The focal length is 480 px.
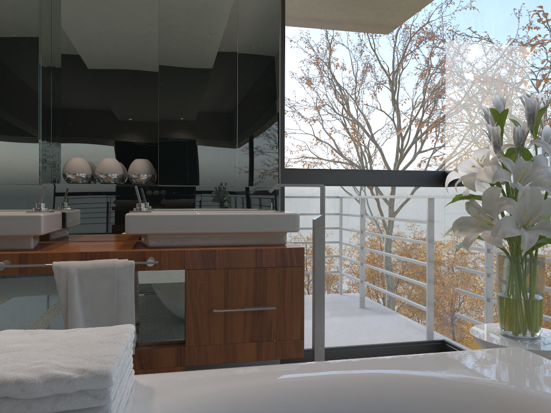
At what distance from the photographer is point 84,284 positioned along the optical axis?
1.79 meters

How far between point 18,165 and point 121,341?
1633 mm

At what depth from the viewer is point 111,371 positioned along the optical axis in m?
0.79

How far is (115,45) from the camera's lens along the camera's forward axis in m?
2.55

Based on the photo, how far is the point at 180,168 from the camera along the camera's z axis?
2.39m

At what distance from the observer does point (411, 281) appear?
25.3 ft

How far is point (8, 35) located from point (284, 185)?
146cm

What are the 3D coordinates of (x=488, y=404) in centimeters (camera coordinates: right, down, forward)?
(46, 44, 103)

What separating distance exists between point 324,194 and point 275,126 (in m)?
0.49

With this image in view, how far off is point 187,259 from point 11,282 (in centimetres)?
68

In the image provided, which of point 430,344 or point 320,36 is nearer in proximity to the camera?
point 430,344

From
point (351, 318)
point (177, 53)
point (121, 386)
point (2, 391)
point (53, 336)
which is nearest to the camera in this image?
point (2, 391)

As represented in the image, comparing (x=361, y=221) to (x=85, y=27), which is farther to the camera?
(x=361, y=221)

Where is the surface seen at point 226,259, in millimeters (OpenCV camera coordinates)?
(-204, 242, 1998)

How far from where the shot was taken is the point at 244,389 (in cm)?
105

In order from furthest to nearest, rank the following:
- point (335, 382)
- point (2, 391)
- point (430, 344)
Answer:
point (430, 344), point (335, 382), point (2, 391)

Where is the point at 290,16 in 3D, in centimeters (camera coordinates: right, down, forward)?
(26, -318, 820)

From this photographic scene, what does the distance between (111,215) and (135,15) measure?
1.10 m

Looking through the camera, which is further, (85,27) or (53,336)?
(85,27)

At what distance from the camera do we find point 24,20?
223 centimetres

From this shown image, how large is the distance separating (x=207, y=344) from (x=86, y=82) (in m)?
1.52

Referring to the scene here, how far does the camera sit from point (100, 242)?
2287 millimetres

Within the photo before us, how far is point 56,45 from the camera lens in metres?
2.48
